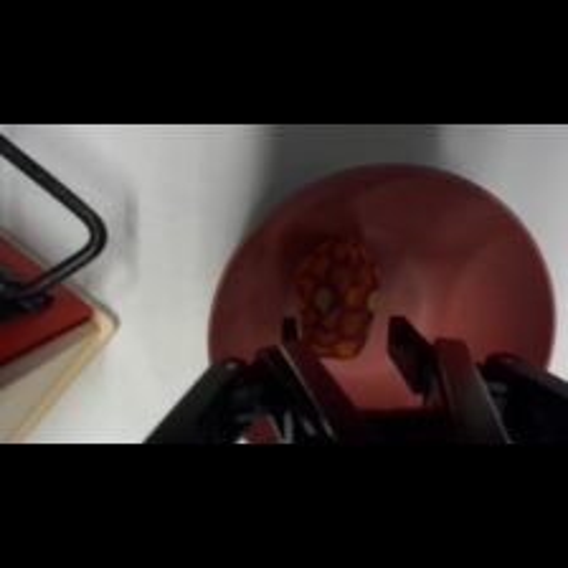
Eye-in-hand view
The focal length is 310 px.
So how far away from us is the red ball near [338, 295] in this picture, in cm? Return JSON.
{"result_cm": 15.2}
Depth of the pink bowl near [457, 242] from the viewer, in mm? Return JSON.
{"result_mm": 179}
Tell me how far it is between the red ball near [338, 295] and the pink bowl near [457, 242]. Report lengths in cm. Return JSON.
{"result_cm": 8.5}
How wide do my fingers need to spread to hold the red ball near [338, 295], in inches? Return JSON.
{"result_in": 1.5}
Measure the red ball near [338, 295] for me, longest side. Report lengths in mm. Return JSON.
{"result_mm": 62}
